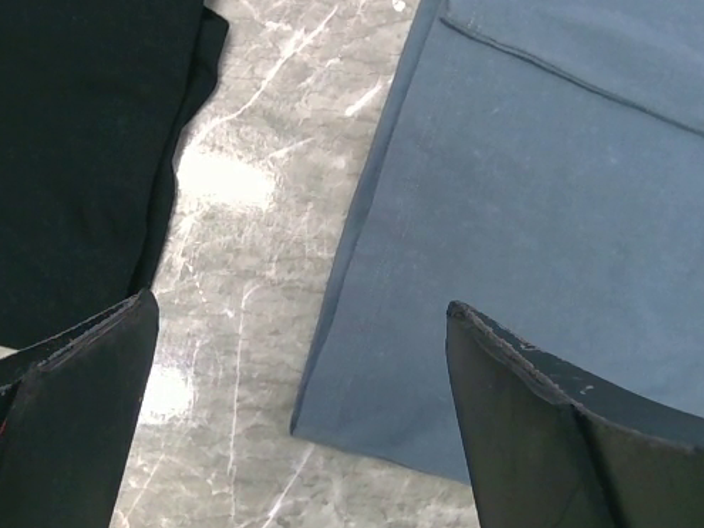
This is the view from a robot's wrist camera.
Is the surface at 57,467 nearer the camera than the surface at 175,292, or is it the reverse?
I'd say the surface at 57,467.
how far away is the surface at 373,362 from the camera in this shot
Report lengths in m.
0.301 m, roughly.
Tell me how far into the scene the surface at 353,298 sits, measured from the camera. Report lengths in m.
Looks like 0.297 m.
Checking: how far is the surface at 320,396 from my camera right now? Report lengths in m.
Its depth is about 0.296 m.
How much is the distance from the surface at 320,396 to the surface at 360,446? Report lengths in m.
Approximately 0.035 m.
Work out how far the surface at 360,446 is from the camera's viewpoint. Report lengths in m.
Depth: 0.302 m.
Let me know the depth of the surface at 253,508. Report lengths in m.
It's 0.294 m away.
